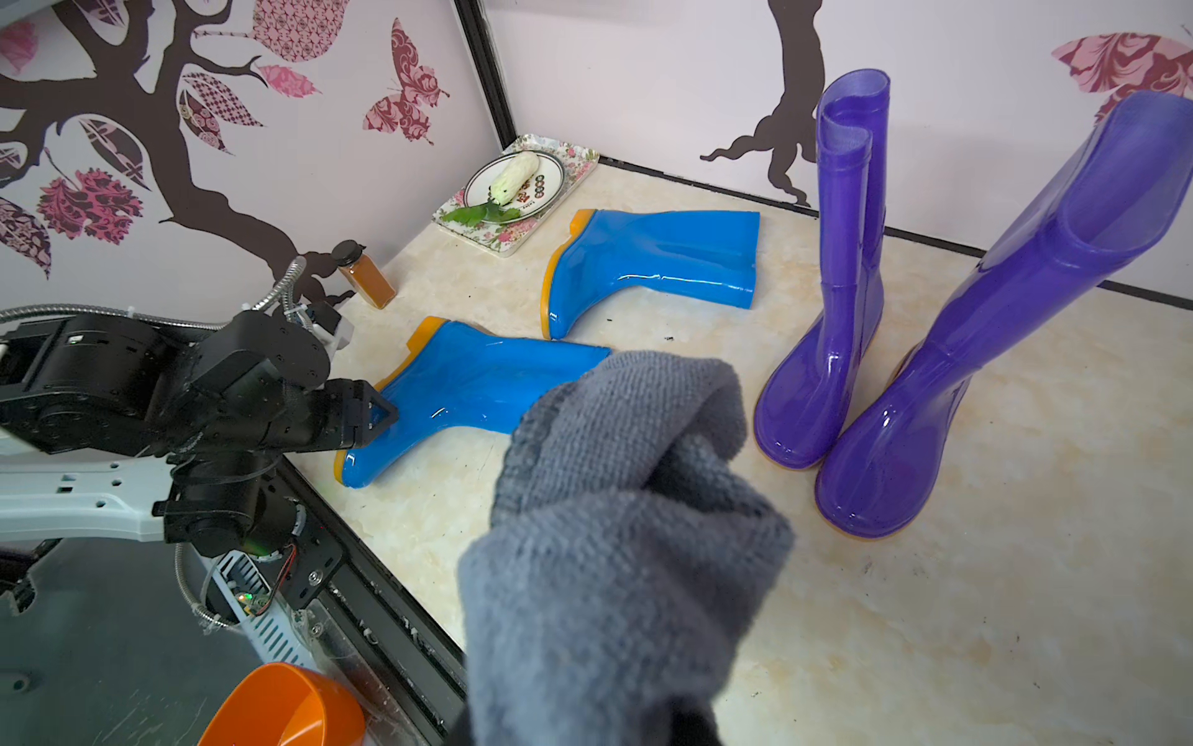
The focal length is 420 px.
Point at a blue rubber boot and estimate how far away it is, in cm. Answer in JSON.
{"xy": [690, 255], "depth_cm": 60.7}
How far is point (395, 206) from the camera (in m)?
0.825
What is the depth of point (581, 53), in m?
0.750
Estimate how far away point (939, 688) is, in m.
0.340
